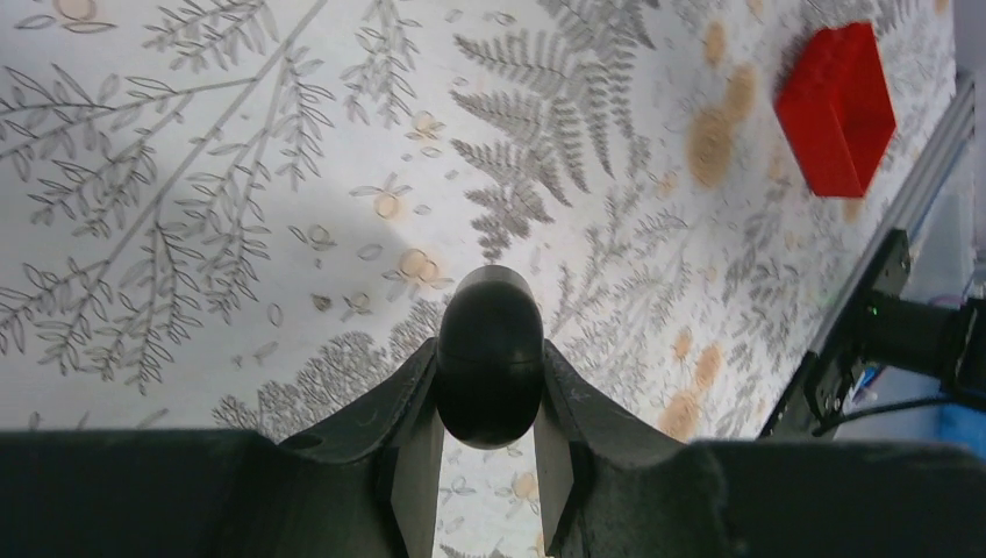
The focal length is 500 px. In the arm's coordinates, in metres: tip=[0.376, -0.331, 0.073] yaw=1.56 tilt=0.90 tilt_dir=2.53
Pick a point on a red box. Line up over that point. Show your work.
Red box: pixel (833, 87)
Spot straight below the gripper: (405, 312)
Offset right in the picture ~ 0.263 m
Offset up in the picture ~ 0.110 m
Picture right, in the arm's axes = (cos(yaw), sin(yaw)) = (cos(1.56), sin(1.56)) = (0.011, 1.000)
Picture up, in the arm's axes = (-sin(yaw), cos(yaw)) = (-1.000, 0.011)
Move = offset right * picture right + offset up * picture up = 0.263 * (0.011, 1.000) + 0.110 * (-1.000, 0.011) = (-0.107, 0.264) m
Goal = tip + move = (0.376, -0.331) + (-0.107, 0.264) = (0.269, -0.067) m
Distance to move = sqrt((-0.107)**2 + 0.264**2) = 0.285 m
Already lined up (within 0.02 m)? 0.285 >= 0.02, so no
